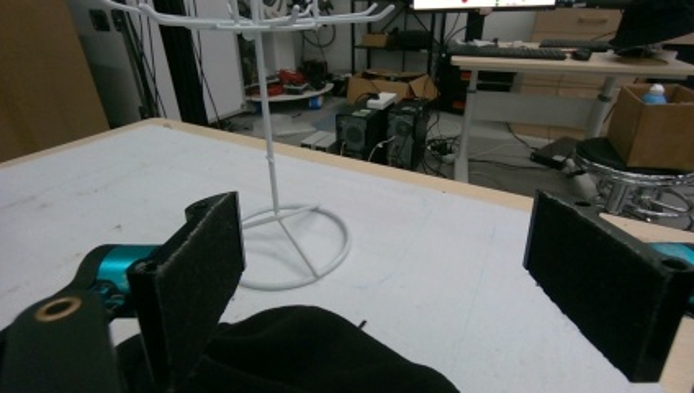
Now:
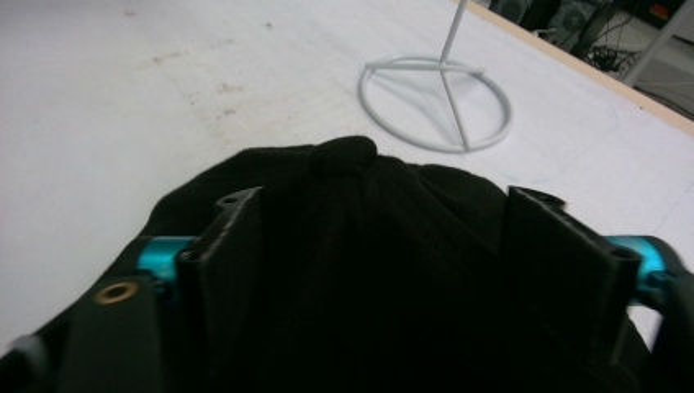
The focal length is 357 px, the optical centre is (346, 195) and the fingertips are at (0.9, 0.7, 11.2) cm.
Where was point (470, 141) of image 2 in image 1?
[318, 269]
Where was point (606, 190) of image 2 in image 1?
[436, 267]
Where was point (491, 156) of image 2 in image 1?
[340, 274]
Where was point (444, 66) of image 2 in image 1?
[279, 215]
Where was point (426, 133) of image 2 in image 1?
[280, 275]
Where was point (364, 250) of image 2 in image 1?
out of view
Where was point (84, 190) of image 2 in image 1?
out of view
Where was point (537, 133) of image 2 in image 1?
[373, 240]
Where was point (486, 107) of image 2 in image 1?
[328, 233]
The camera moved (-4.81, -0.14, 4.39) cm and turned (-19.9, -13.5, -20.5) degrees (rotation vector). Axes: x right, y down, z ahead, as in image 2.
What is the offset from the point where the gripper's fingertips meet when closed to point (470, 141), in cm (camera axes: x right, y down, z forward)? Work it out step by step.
Same point in image 1: (318, 269)
Lens distortion: small
With the camera's turn undone = (318, 269) rotated by (19.9, 13.5, 20.5) degrees = (400, 146)
Disparity in x = 400 - 470 = -70 px
Pixels from centre = 400 - 346 = 54 px
Depth = (focal length · move right - pixels from centre · move ahead) / disparity = (357 · (-4.81) - 54 · 4.39) / (-70) = (-1717.17 - 237.06) / (-70) = -1954.23 / (-70) = 27.9 cm
Right of the camera = (x - centre x) · depth / focal length = (470 - 346) · 27.9 / 357 = 9.7 cm
Down from the camera = (y - centre y) · depth / focal length = (141 - 195) · 27.9 / 357 = -4.2 cm
From the fingertips = (right, down, depth) - fingertips = (9.7, -4.2, 27.9) - (0.9, 0.7, 11.2) = (8.8, -4.9, 16.7) cm
Between the fingers? no
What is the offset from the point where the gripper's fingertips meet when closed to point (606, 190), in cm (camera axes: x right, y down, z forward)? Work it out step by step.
Same point in image 1: (436, 267)
Lens distortion: small
With the camera's turn undone = (436, 267) rotated by (19.9, 13.5, 20.5) degrees = (517, 189)
Disparity in x = 517 - 606 = -89 px
Pixels from centre = 517 - 346 = 171 px
Depth = (focal length · move right - pixels from centre · move ahead) / disparity = (357 · (-4.81) - 171 · 4.39) / (-89) = (-1717.17 - 750.69) / (-89) = -2467.86 / (-89) = 27.7 cm
Right of the camera ≈ 20.3 cm
Down from the camera ≈ -0.4 cm
From the fingertips = (right, down, depth) - fingertips = (20.3, -0.4, 27.7) - (0.9, 0.7, 11.2) = (19.4, -1.1, 16.5) cm
Between the fingers? no
